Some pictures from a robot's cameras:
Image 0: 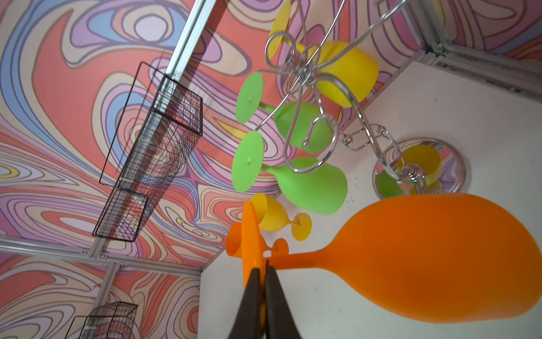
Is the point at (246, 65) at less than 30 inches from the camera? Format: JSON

{"value": true}

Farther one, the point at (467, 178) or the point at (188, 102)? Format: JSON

{"value": "point at (188, 102)"}

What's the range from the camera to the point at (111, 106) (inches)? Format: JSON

{"value_in": 18.6}

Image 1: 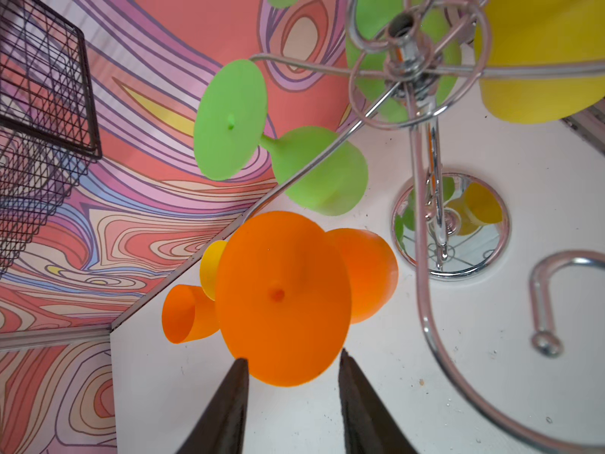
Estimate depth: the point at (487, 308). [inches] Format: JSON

{"value_in": 13.6}

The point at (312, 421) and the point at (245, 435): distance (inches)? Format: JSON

{"value_in": 5.9}

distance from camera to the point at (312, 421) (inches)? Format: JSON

{"value_in": 16.7}

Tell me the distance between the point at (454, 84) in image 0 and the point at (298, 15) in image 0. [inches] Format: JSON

{"value_in": 13.4}

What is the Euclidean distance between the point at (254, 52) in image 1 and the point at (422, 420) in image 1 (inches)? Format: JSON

{"value_in": 20.6}

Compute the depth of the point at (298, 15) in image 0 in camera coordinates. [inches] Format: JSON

{"value_in": 16.2}

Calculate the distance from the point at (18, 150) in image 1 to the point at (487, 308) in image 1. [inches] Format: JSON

{"value_in": 25.4}

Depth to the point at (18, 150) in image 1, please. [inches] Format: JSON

{"value_in": 12.3}

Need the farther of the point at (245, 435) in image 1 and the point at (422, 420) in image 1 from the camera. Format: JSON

{"value": "point at (245, 435) in image 1"}

